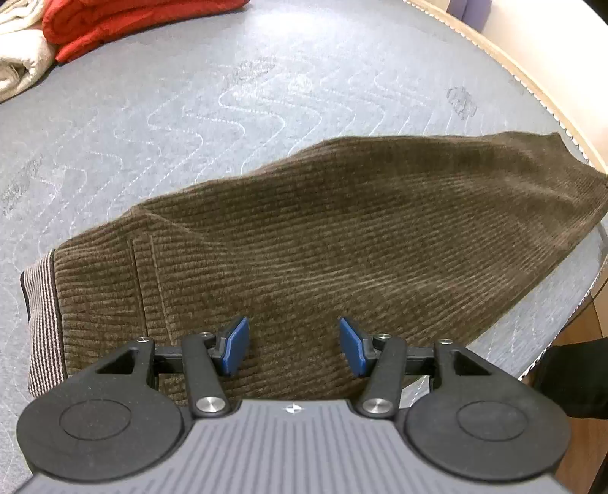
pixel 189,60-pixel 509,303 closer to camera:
pixel 509,303
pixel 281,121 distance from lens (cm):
30
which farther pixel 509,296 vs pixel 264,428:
pixel 509,296
